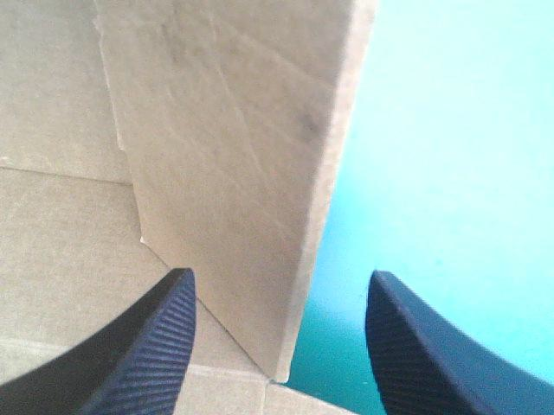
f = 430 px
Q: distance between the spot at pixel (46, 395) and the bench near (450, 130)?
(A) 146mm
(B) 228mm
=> (B)
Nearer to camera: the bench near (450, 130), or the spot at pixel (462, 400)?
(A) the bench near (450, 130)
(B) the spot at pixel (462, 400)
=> (B)
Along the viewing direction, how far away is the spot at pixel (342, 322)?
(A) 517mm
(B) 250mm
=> (B)
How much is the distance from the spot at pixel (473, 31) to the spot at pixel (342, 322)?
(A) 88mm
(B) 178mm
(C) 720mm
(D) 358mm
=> (B)
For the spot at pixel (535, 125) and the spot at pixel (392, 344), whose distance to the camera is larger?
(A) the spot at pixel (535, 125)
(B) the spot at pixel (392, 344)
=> (A)
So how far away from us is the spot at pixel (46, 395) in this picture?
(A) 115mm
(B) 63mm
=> (B)
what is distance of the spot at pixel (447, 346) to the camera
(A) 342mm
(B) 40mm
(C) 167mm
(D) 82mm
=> (D)
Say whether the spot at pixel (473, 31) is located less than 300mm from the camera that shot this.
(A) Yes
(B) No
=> (A)
